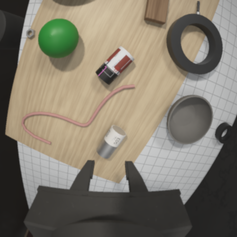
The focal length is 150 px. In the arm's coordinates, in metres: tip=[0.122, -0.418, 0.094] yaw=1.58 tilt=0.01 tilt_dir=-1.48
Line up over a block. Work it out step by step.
Block: at (156, 11)
Where the gripper would land: (111, 112)
Error right in the image ≈ 0.073 m
Error up in the image ≈ 0.188 m
Image right, in the arm's axes = (cos(yaw), sin(yaw)) = (cos(1.58), sin(1.58)) = (-0.009, 1.000)
Image up, in the arm's axes = (-sin(yaw), cos(yaw)) = (-1.000, -0.009)
Move = error right * image right + error up * image up = 0.073 * (-0.009, 1.000) + 0.188 * (-1.000, -0.009) = (-0.189, 0.071) m
Goal = tip + move = (0.122, -0.418) + (-0.189, 0.071) = (-0.067, -0.347) m
Length of the move = sqrt((-0.189)^2 + 0.071^2) = 0.202 m
Lined up before moving (within 0.02 m)? 0.202 >= 0.02, so no
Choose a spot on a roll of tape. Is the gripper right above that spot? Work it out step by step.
Roll of tape: at (211, 38)
Where the gripper would land: (111, 112)
Error right in the image ≈ 0.186 m
Error up in the image ≈ 0.160 m
Image right, in the arm's axes = (cos(yaw), sin(yaw)) = (cos(1.58), sin(1.58)) = (-0.009, 1.000)
Image up, in the arm's axes = (-sin(yaw), cos(yaw)) = (-1.000, -0.009)
Move = error right * image right + error up * image up = 0.186 * (-0.009, 1.000) + 0.160 * (-1.000, -0.009) = (-0.162, 0.185) m
Goal = tip + move = (0.122, -0.418) + (-0.162, 0.185) = (-0.040, -0.233) m
Length of the move = sqrt((-0.162)^2 + 0.185^2) = 0.246 m
Lined up (within 0.02 m)? 0.246 >= 0.02, so no
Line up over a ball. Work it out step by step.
Ball: at (58, 38)
Where the gripper would land: (111, 112)
Error right in the image ≈ -0.076 m
Error up in the image ≈ 0.132 m
Image right, in the arm's axes = (cos(yaw), sin(yaw)) = (cos(1.58), sin(1.58)) = (-0.009, 1.000)
Image up, in the arm's axes = (-sin(yaw), cos(yaw)) = (-1.000, -0.009)
Move = error right * image right + error up * image up = -0.076 * (-0.009, 1.000) + 0.132 * (-1.000, -0.009) = (-0.131, -0.077) m
Goal = tip + move = (0.122, -0.418) + (-0.131, -0.077) = (-0.009, -0.495) m
Length of the move = sqrt((-0.131)^2 + (-0.077)^2) = 0.152 m
Lined up before moving (within 0.02 m)? 0.152 >= 0.02, so no
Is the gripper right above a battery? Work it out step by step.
Battery: at (110, 141)
Where the gripper would land: (111, 112)
Error right in the image ≈ 0.000 m
Error up in the image ≈ -0.047 m
Image right, in the arm's axes = (cos(yaw), sin(yaw)) = (cos(1.58), sin(1.58)) = (-0.009, 1.000)
Image up, in the arm's axes = (-sin(yaw), cos(yaw)) = (-1.000, -0.009)
Move = error right * image right + error up * image up = 0.000 * (-0.009, 1.000) + (-0.047) * (-1.000, -0.009) = (0.047, 0.000) m
Goal = tip + move = (0.122, -0.418) + (0.047, 0.000) = (0.169, -0.418) m
Length of the move = sqrt(0.047^2 + 0.000^2) = 0.047 m
Lined up (within 0.02 m)? 0.047 >= 0.02, so no
